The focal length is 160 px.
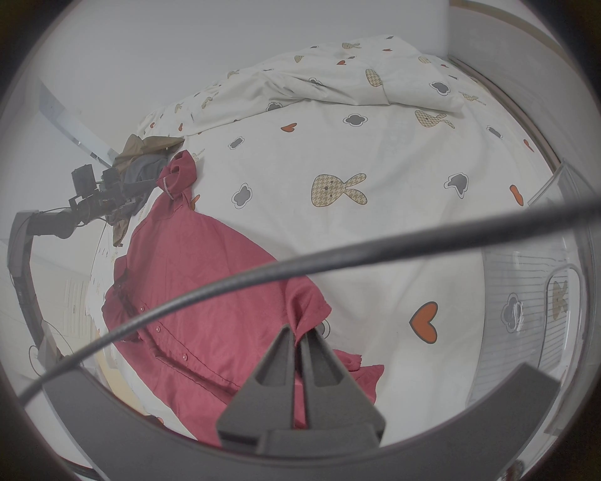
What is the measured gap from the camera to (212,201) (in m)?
0.293

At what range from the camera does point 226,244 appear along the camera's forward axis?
0.731 feet

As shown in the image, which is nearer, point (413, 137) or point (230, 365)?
point (230, 365)

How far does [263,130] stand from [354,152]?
0.774 ft

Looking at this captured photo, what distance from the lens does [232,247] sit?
0.710 feet

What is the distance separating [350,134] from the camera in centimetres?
25.3

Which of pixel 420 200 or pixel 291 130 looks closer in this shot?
pixel 420 200

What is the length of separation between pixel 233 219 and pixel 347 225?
17.9 centimetres

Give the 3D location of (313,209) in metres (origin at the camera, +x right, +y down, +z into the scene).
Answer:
(0.018, -0.043, 0.218)

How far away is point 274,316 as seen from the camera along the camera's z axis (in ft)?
0.545

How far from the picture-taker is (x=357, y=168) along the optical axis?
0.222m

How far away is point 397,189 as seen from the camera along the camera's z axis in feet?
0.629

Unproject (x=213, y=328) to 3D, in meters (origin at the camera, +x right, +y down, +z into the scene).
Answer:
(-0.121, 0.122, 0.193)

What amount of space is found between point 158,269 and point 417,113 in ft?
2.023

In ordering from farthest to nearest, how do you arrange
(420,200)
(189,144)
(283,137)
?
(189,144)
(283,137)
(420,200)

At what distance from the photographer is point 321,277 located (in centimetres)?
18.3

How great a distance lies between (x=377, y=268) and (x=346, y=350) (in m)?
0.095

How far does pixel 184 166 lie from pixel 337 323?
43.9 centimetres

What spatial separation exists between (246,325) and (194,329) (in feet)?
0.335

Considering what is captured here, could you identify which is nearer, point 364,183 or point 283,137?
point 364,183

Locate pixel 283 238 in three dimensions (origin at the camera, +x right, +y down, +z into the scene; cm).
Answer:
(-2.2, -0.3, 21.6)

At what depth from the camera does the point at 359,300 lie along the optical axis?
16.3 cm

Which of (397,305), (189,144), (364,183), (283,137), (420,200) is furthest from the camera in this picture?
(189,144)
